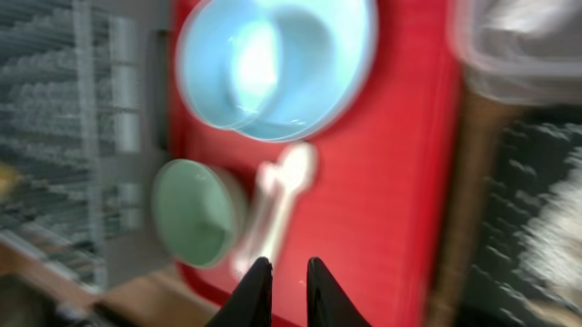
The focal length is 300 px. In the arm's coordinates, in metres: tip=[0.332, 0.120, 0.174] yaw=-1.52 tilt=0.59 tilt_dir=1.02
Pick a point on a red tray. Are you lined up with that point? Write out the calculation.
Red tray: pixel (365, 223)
Going straight down, the gripper lands at: (391, 184)
Offset right in the image ≈ -0.022 m
Offset up in the image ≈ -0.039 m
Image right, in the arm's axes = (cos(yaw), sin(yaw)) = (cos(-1.52), sin(-1.52)) = (0.051, -0.999)
Image up, in the arm's axes = (-sin(yaw), cos(yaw)) = (0.999, 0.051)
Move = offset right × image right + offset up × image up = -0.022 × (0.051, -0.999) + (-0.039) × (0.999, 0.051) = (-0.040, 0.020) m
New position = tip + move = (0.332, 0.120) + (-0.040, 0.020) = (0.292, 0.140) m
Distance to move = √((-0.040)² + 0.020²) = 0.045 m
Lined up (within 0.02 m)? 0.045 ≥ 0.02, so no
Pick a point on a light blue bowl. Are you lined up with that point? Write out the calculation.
Light blue bowl: pixel (229, 54)
Going straight down, the gripper lands at: (391, 184)
Offset right in the image ≈ -0.172 m
Offset up in the image ≈ 0.127 m
Image right, in the arm's axes = (cos(yaw), sin(yaw)) = (cos(-1.52), sin(-1.52)) = (0.051, -0.999)
Image up, in the arm's axes = (-sin(yaw), cos(yaw)) = (0.999, 0.051)
Move = offset right × image right + offset up × image up = -0.172 × (0.051, -0.999) + 0.127 × (0.999, 0.051) = (0.118, 0.178) m
New position = tip + move = (0.332, 0.120) + (0.118, 0.178) = (0.450, 0.298) m
Distance to move = √(0.118² + 0.178²) = 0.214 m
Lined up (within 0.02 m)? 0.214 ≥ 0.02, so no
